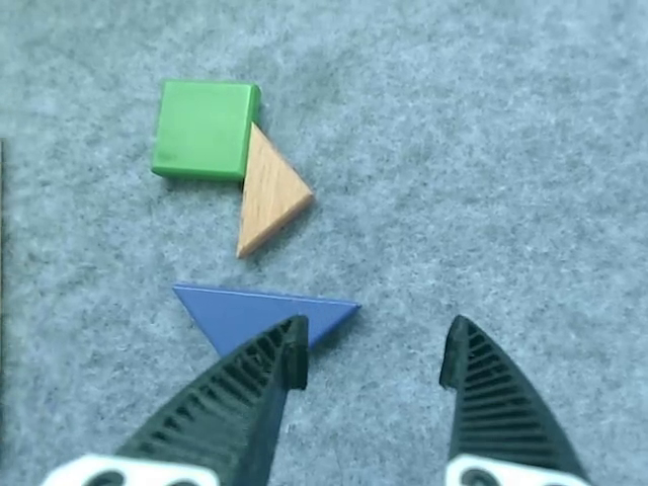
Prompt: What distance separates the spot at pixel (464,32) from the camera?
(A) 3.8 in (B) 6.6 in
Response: (B)

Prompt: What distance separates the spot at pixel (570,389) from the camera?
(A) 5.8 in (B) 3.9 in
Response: (A)

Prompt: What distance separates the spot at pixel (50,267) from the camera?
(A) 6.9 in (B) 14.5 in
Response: (A)

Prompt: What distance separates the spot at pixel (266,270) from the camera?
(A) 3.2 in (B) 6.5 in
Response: (B)

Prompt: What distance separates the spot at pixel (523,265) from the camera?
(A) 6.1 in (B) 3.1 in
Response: (A)

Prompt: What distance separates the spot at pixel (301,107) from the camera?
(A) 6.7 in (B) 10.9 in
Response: (A)

